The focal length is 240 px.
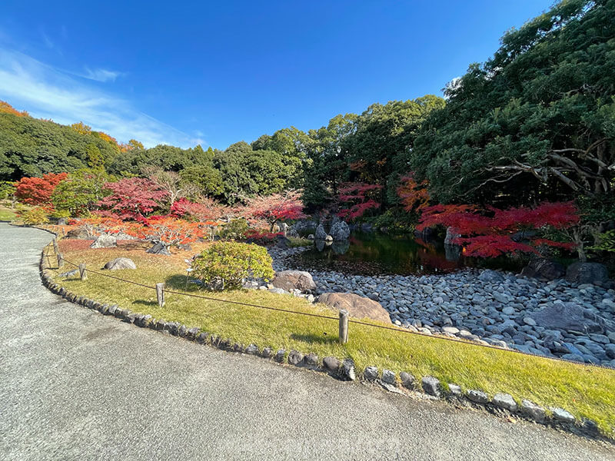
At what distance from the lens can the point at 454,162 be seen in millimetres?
7074

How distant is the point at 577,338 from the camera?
161 inches

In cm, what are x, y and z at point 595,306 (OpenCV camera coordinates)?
(648, 172, 532)

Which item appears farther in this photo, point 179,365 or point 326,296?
point 326,296

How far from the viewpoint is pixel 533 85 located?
616 centimetres

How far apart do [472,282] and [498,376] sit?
607 centimetres

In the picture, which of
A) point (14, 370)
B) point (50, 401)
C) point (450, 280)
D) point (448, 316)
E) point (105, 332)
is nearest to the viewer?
point (50, 401)

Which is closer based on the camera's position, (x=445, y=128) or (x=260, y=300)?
(x=260, y=300)

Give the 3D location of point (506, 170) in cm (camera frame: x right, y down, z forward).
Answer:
(604, -183, 716)

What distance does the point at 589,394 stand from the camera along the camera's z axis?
2.27 m

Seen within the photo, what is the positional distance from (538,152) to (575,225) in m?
3.39

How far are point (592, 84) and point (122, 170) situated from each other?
99.5 ft

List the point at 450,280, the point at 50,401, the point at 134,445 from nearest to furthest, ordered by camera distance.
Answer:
the point at 134,445
the point at 50,401
the point at 450,280

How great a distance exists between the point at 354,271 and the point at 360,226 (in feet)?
47.1

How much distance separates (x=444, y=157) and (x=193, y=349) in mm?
7918

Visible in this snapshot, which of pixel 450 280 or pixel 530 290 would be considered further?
pixel 450 280

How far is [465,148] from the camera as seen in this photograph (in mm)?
6508

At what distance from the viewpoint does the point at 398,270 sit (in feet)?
32.0

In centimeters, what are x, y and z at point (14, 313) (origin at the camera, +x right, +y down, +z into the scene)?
(-547, 156, 442)

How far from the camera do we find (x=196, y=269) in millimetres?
5254

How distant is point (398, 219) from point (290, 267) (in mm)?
12449

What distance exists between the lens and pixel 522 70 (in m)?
7.27

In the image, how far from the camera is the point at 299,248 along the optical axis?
1422 cm
